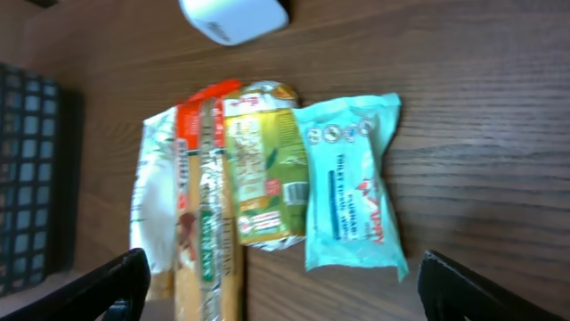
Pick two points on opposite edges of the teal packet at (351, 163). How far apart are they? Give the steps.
Real size ≈ 12.4 cm
Endpoints: (346, 97), (359, 265)
Size in pixels = √((359 − 346)² + (265 − 97)²) = 169 px
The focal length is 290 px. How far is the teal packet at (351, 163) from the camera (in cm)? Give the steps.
Depth = focal length × real size ÷ size in pixels = 290 × 12.4 ÷ 169 = 21.3 cm
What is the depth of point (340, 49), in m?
0.245
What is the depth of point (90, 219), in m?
0.472
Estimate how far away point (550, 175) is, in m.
0.167
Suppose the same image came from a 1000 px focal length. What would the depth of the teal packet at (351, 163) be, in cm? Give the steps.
Depth = focal length × real size ÷ size in pixels = 1000 × 12.4 ÷ 169 = 73.4 cm
